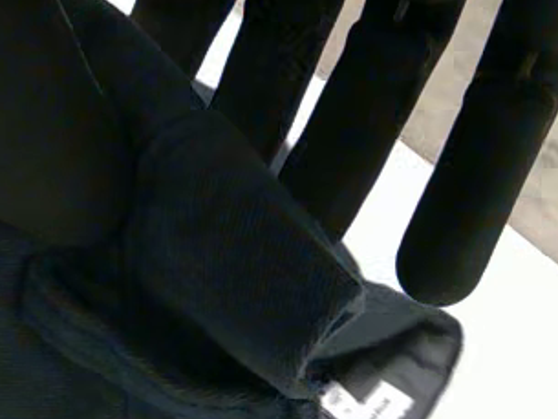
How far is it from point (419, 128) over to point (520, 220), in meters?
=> 0.126 m
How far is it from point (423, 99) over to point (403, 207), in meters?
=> 0.162 m
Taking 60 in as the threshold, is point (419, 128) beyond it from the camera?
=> no
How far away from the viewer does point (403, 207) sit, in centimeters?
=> 57.9 cm
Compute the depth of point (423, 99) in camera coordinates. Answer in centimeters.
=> 70.0 cm
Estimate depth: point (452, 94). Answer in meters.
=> 0.687 m
